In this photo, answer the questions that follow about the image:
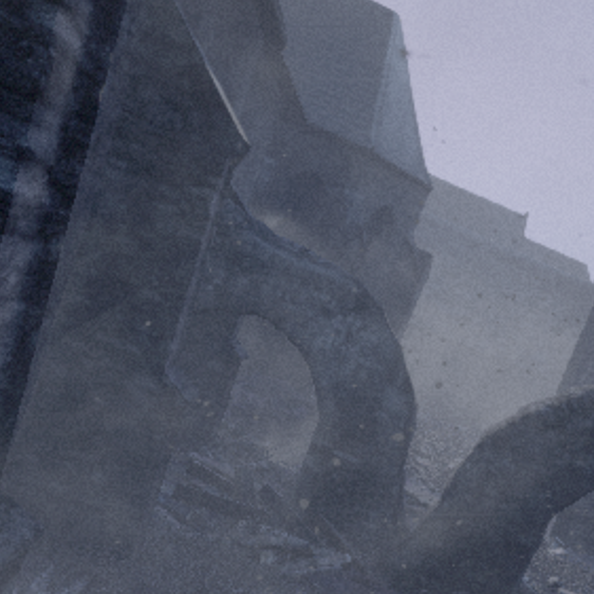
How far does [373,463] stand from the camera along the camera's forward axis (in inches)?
393

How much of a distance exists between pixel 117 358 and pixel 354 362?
3609 millimetres

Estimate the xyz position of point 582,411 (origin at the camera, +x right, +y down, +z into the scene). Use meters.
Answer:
(3.83, 1.52, 8.47)

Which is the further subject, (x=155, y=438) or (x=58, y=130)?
(x=155, y=438)

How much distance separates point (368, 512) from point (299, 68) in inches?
586

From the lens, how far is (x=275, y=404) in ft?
55.2

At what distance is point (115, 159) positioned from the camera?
24.8 ft

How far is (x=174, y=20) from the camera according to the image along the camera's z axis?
7.44 meters

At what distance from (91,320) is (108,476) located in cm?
169

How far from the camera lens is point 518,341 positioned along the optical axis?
116 ft

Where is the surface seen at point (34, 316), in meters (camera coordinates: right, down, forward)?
(-1.27, 0.14, 3.80)

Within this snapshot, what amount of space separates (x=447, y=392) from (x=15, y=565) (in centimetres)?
2876

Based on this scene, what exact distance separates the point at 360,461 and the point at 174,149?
5.10 metres

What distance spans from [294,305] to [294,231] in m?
11.0

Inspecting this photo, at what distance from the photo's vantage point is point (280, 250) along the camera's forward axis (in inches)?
409

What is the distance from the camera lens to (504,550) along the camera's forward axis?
866 centimetres

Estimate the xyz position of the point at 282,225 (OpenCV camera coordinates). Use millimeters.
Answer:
(-253, -1964, 21071)

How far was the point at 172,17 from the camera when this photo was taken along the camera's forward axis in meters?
7.44

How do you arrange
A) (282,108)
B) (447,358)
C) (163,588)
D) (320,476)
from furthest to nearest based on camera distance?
(447,358), (282,108), (320,476), (163,588)

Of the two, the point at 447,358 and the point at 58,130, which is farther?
the point at 447,358

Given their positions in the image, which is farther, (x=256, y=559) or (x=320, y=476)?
(x=320, y=476)

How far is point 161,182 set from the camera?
7.54m

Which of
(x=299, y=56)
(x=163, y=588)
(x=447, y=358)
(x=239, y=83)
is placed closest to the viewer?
(x=163, y=588)
